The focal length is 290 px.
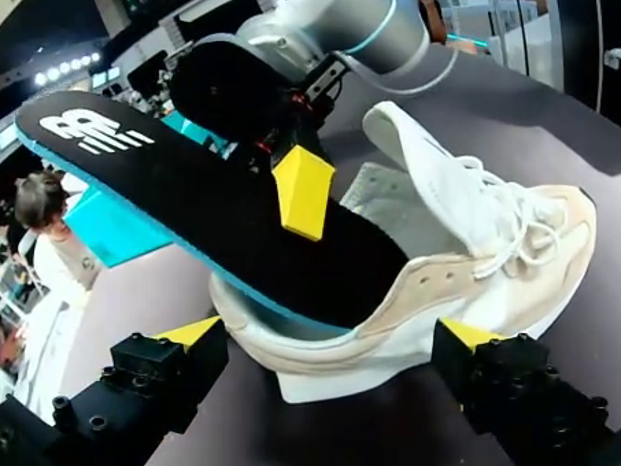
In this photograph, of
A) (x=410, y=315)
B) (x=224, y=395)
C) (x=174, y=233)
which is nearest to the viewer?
(x=174, y=233)

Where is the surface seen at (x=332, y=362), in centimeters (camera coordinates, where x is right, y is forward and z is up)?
(1.1, 14.2, -6.9)

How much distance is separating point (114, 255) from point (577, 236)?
637 millimetres

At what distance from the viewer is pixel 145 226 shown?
0.416m

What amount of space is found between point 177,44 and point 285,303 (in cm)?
678.0

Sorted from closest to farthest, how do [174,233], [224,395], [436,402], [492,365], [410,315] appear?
[492,365] < [174,233] < [410,315] < [436,402] < [224,395]

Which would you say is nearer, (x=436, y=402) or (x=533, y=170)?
(x=436, y=402)

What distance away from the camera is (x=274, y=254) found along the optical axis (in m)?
0.120

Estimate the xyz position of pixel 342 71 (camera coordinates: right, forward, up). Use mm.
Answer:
(19, 161, 101)

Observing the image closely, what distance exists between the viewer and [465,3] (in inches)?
56.27

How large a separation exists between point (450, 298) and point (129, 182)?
14.9cm

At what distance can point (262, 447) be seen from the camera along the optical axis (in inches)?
7.00

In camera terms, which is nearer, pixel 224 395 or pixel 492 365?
pixel 492 365

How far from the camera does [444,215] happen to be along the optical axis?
4.42 inches

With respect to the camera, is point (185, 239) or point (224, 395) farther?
point (224, 395)

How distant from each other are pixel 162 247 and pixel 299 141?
0.399m

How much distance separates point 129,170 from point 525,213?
19.9 centimetres

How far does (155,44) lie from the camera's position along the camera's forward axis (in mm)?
4642

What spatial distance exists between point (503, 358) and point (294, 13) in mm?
319

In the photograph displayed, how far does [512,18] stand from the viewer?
5.278ft

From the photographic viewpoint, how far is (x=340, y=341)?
0.439 ft

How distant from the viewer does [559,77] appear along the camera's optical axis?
3.681 feet

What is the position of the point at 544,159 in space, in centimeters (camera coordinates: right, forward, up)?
(28.2, 25.8, 8.4)
